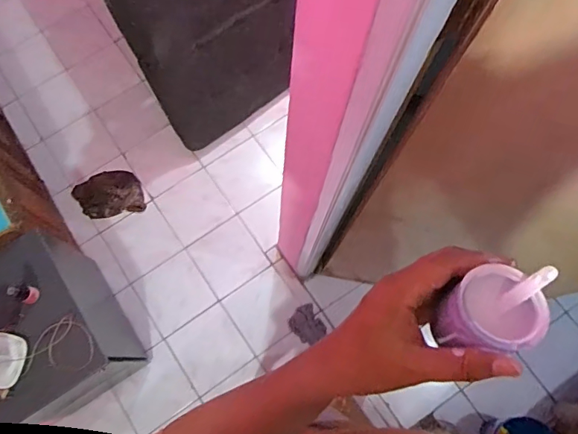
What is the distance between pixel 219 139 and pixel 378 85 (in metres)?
1.94

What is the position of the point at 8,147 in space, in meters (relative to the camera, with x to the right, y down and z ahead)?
(-1.456, -0.362, 2.370)

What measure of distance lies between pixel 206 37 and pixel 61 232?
4.224 ft

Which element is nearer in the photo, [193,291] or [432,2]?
[432,2]

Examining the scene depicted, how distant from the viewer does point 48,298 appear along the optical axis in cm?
171.6

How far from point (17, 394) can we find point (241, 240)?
1.21 metres

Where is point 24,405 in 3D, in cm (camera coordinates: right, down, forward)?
(-97.1, 69.2, 168.3)

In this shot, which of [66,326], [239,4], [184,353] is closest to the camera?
[66,326]

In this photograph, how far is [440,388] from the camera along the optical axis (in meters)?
2.11

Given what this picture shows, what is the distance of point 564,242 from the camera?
132.5 centimetres

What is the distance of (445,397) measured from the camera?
2129 mm

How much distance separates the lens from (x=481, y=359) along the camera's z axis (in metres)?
0.31

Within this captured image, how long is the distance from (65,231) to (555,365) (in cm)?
252.0

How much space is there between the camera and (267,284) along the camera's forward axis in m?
2.41

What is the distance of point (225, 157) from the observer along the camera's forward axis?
2.53 m

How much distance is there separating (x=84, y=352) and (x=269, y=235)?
3.531ft

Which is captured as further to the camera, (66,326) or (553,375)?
(553,375)

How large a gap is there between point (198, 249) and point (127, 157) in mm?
635

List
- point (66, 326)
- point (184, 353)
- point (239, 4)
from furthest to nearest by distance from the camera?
point (184, 353), point (239, 4), point (66, 326)

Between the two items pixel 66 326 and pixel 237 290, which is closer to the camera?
pixel 66 326

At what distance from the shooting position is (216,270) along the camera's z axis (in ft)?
8.08

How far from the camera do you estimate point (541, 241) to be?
1.34 metres

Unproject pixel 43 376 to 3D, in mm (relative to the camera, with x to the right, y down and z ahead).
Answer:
(-900, 584, 1684)
